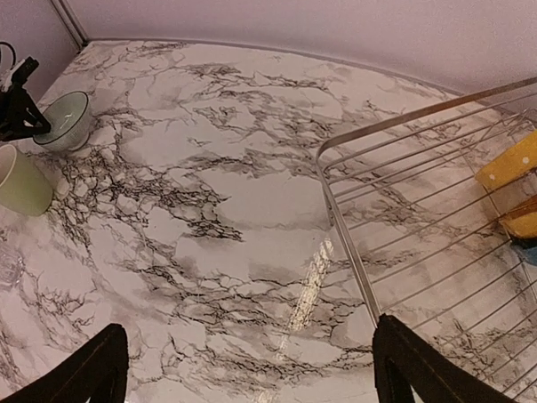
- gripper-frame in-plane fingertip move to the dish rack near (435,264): 209 mm right; 114 mm down
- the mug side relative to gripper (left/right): left
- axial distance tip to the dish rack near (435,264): 158 mm
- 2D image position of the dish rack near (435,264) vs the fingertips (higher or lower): higher
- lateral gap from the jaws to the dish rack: 209 mm right
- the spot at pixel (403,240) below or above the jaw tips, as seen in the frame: above
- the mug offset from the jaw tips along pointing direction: 236 mm
